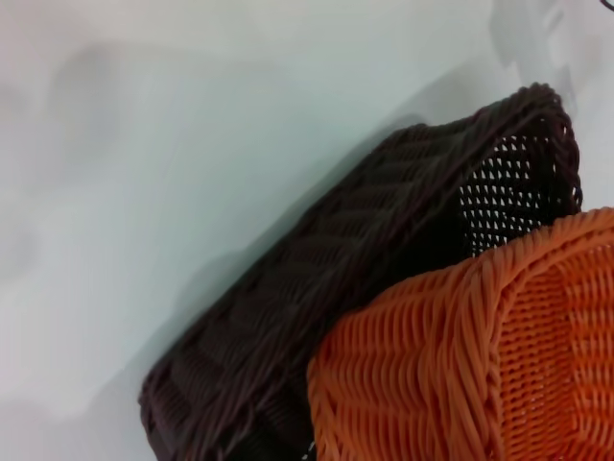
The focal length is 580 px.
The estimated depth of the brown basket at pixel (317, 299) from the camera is 24 cm.
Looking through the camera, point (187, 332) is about 30 cm away.
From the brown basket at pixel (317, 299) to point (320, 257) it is 3 cm.
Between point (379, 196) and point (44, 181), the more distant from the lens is point (379, 196).
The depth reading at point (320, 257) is 27 cm.
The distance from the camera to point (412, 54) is 37 cm.
